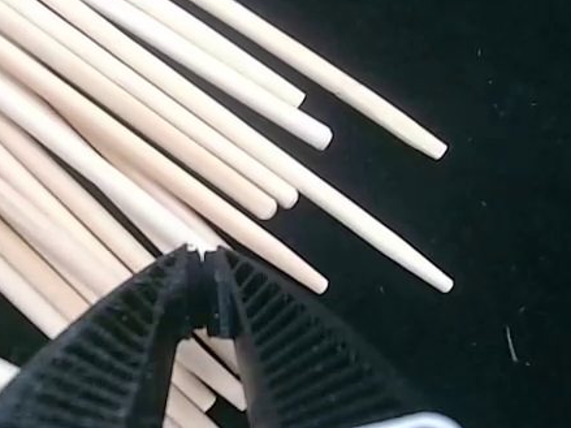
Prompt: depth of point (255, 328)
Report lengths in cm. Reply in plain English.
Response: Roughly 10.6 cm.

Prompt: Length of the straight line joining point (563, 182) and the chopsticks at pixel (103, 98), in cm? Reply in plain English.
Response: Looks like 11.9 cm.

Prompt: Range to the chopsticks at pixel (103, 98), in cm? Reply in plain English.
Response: Close to 13.5 cm.

